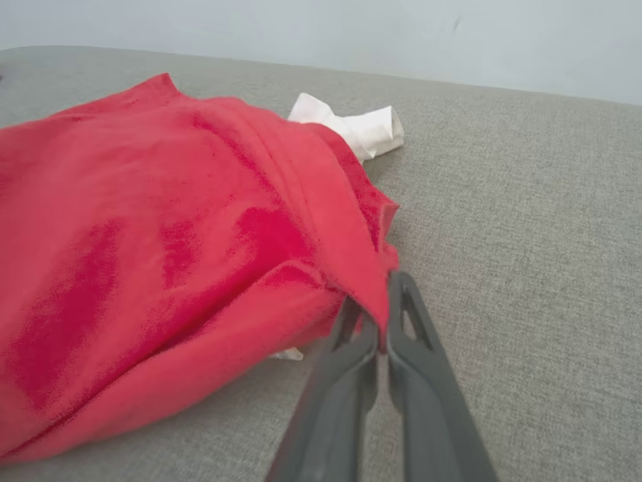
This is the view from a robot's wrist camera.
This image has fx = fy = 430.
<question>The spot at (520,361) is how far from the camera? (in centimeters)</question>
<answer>about 14.0 centimeters</answer>
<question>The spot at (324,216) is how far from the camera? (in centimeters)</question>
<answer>about 13.0 centimeters</answer>
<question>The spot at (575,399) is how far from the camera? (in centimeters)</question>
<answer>about 12.7 centimeters</answer>
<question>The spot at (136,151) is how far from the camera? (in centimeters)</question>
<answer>about 18.9 centimeters</answer>
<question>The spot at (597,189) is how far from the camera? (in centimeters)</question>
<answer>about 20.0 centimeters</answer>
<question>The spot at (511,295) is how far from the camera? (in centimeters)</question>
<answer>about 16.1 centimeters</answer>
